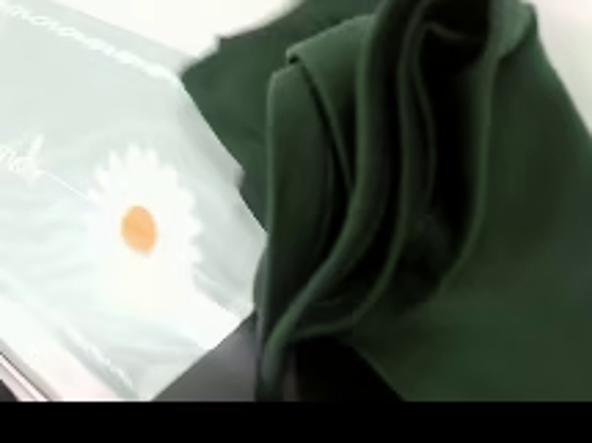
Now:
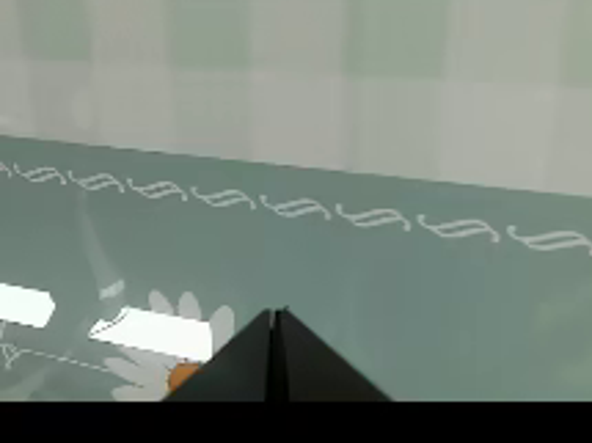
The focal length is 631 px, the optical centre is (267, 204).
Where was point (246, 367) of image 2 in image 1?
on the gripper
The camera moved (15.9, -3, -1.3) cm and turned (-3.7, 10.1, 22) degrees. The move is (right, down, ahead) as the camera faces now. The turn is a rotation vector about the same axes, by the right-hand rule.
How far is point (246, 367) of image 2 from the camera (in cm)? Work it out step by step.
Same point in image 1: it moves with the camera, so can't triangulate
Estimated depth: about 14.9 cm
